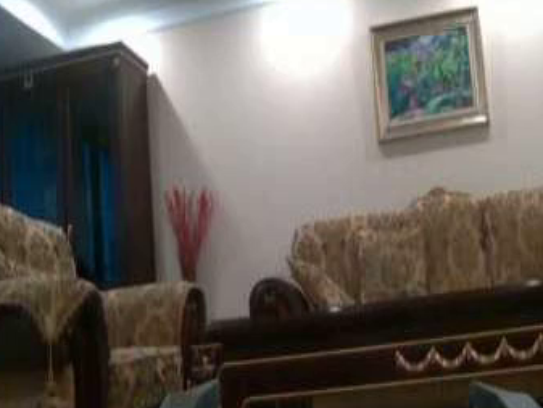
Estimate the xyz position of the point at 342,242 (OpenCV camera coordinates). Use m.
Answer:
(0.475, 0.191, 3.416)

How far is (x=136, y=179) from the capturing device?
13.055 feet

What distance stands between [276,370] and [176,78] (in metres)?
2.879

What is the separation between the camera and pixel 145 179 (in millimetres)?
4099

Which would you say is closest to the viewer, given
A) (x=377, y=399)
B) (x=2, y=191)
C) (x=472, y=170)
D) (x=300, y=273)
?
(x=377, y=399)

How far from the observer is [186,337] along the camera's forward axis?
8.194ft

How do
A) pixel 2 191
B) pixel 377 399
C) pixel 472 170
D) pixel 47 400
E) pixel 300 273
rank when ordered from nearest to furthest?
pixel 47 400 < pixel 377 399 < pixel 300 273 < pixel 472 170 < pixel 2 191

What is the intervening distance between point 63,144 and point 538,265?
3.310 metres

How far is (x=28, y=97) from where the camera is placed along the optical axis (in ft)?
13.370

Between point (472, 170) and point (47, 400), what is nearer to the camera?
point (47, 400)

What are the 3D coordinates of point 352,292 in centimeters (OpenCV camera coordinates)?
(50.8, 41.3, 321.1)

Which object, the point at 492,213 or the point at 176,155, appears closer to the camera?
the point at 492,213

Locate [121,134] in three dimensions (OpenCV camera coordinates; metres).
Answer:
(-1.056, -0.369, 3.854)

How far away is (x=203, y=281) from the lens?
13.010 feet

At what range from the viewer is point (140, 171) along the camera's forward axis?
158.99 inches

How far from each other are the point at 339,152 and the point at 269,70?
0.730 meters

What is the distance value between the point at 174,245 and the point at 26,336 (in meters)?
2.500

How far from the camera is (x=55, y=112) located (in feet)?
13.166

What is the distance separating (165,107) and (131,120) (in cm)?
34.0

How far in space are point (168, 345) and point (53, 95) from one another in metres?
2.308

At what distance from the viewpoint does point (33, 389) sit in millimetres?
1709

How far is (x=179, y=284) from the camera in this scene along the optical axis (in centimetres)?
256.4

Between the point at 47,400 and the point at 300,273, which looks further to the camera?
the point at 300,273
